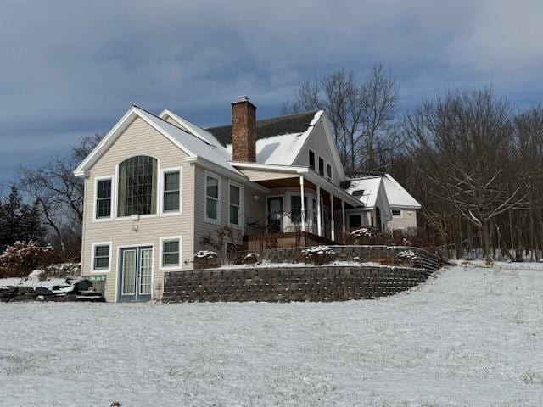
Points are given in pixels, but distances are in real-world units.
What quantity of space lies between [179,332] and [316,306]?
449cm

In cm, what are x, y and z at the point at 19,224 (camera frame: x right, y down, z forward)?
(-1560, 129, 3412)

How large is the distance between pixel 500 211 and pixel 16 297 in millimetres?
25471

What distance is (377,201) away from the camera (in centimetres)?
2856

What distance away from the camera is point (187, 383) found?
7082 mm

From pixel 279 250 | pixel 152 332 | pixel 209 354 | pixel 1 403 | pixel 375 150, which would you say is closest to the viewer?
pixel 1 403

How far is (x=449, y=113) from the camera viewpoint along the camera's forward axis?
114ft

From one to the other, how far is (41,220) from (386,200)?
22.8 meters

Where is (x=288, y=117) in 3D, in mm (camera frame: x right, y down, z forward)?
(831, -4326, 27641)

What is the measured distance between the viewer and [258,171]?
20922 millimetres

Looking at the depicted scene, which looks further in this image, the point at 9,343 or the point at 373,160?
the point at 373,160

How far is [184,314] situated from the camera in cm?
1310

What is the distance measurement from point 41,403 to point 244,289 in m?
10.3

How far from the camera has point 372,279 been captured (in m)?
15.6

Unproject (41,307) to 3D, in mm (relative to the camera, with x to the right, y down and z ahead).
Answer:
(-6541, 2951, 15625)

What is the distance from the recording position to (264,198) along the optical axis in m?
22.9

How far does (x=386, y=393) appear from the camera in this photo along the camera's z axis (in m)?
6.73

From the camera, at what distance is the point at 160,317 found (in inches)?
497

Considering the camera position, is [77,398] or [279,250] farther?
[279,250]

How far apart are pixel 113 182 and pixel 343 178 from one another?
1388 cm

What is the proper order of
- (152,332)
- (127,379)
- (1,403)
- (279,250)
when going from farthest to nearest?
(279,250), (152,332), (127,379), (1,403)

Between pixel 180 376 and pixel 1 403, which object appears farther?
pixel 180 376

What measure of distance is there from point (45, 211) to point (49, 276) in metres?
22.3
